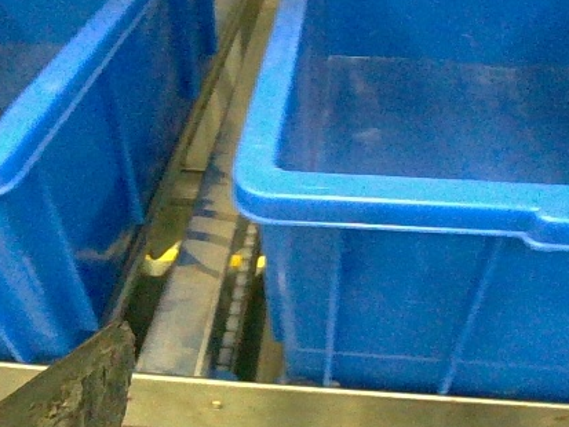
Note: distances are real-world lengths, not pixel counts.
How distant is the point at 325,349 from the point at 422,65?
47.0cm

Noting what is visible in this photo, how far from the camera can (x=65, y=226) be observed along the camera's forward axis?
0.30m

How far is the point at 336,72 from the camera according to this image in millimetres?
652

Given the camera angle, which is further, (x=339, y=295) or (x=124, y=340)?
(x=339, y=295)

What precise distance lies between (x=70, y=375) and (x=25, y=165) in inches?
7.25

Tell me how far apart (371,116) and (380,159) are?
7.5 centimetres

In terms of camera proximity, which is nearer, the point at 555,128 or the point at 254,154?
the point at 254,154

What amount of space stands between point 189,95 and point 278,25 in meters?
0.21

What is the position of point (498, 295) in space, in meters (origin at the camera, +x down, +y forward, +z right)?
(0.037, 0.243, 0.096)

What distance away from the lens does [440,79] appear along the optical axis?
637 mm

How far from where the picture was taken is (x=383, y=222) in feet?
0.68

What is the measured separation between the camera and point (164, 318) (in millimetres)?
350

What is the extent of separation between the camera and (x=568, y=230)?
19.1cm

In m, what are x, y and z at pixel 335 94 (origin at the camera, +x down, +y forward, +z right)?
(-0.132, 0.611, 0.057)

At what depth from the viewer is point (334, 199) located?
0.21 metres

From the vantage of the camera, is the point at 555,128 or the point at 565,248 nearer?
the point at 565,248

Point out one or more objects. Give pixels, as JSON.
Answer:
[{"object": "steel crossbar", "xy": [350, 415]}]

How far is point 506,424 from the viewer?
29.7cm
